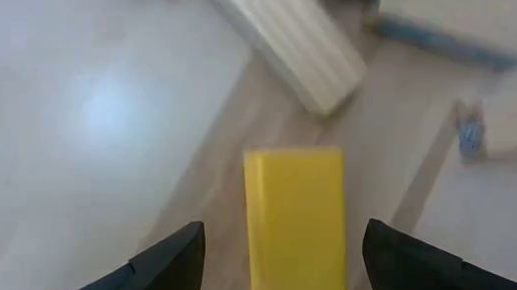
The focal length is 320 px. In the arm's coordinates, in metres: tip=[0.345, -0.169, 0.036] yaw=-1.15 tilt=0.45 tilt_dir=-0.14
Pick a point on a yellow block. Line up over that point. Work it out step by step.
Yellow block: at (294, 199)
Where the gripper would land: (282, 237)
Error right in the picture ≈ 0.001 m
Error up in the picture ≈ 0.014 m
Picture right, in the arm's axes = (cos(yaw), sin(yaw)) = (cos(-1.15), sin(-1.15)) = (0.408, -0.913)
Picture up, in the arm's axes = (-sin(yaw), cos(yaw)) = (0.913, 0.408)
Move = error right * picture right + error up * picture up = 0.001 * (0.408, -0.913) + 0.014 * (0.913, 0.408) = (0.013, 0.005) m
New position = tip + move = (0.345, -0.169) + (0.013, 0.005) = (0.358, -0.164) m
Length of the move = sqrt(0.013^2 + 0.005^2) = 0.014 m
Lined up before the move (within 0.02 m)? 0.014 < 0.02, so yes
